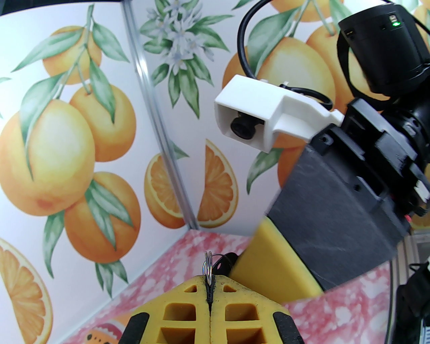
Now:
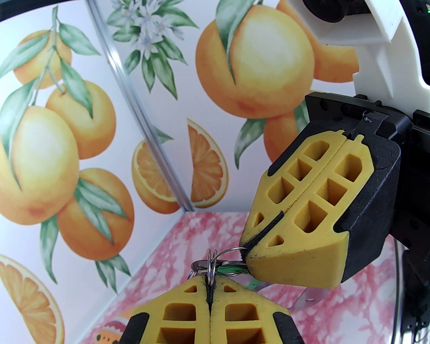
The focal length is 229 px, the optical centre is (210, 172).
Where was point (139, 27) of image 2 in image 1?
[171, 41]
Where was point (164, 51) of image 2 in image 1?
[193, 69]
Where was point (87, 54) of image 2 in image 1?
[116, 59]
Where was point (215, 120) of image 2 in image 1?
[233, 144]
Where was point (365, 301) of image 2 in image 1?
[357, 330]
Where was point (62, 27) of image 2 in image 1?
[96, 27]
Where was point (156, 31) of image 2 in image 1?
[188, 48]
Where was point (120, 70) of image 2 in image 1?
[146, 81]
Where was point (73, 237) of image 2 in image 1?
[77, 236]
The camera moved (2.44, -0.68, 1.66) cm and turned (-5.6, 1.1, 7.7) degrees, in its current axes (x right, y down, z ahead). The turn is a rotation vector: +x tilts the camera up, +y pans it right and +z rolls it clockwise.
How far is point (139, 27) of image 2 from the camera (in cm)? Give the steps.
Same point in image 1: (171, 41)
Lens distortion: too large to triangulate
Depth by eye ~ 55.4 cm
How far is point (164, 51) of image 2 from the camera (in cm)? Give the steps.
Same point in image 1: (193, 69)
Lens distortion: too large to triangulate
Depth by eye ~ 57.3 cm
